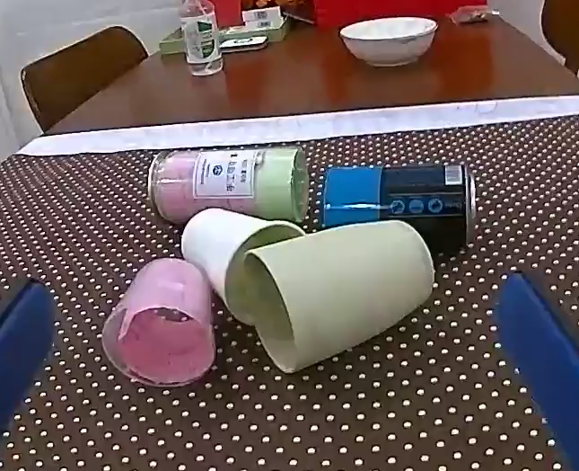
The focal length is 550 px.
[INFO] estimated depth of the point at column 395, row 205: 37.8 cm.
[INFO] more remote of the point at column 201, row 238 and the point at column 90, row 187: The point at column 90, row 187.
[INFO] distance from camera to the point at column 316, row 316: 28.9 cm.
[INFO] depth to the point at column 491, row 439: 26.2 cm.
